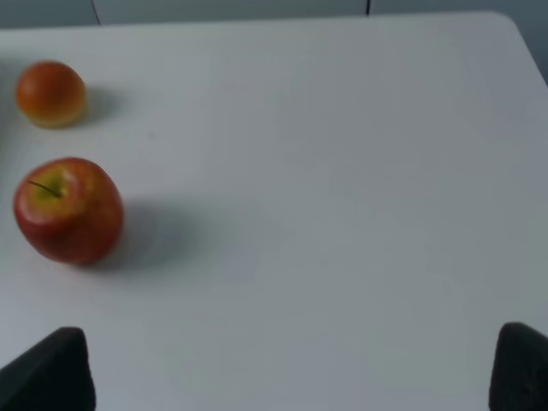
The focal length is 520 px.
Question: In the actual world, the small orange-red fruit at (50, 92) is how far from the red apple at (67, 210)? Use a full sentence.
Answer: The direct distance between the small orange-red fruit at (50, 92) and the red apple at (67, 210) works out to 0.163 m.

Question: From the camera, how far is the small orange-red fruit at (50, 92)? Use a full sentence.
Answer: Along the camera's viewing axis, the small orange-red fruit at (50, 92) is 0.492 m out.

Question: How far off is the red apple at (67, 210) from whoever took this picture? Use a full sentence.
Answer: In camera coordinates, the red apple at (67, 210) has a depth of 0.385 m.

